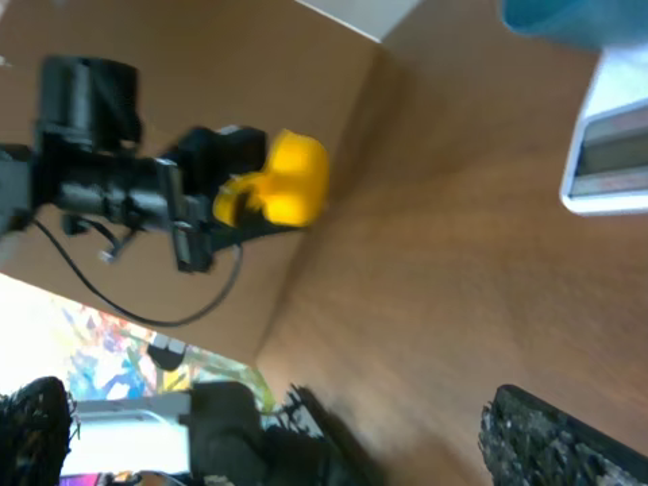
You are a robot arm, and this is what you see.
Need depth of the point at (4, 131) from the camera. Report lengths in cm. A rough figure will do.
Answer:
Around 84 centimeters.
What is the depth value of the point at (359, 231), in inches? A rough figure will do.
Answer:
Around 27 inches.
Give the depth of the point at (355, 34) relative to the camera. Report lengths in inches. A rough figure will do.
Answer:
Around 41 inches.
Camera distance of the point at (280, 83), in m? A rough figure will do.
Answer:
Around 1.00 meters.
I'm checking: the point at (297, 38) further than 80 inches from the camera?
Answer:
No.
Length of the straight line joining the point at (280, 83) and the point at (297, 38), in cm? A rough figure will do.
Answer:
Around 11 centimeters.
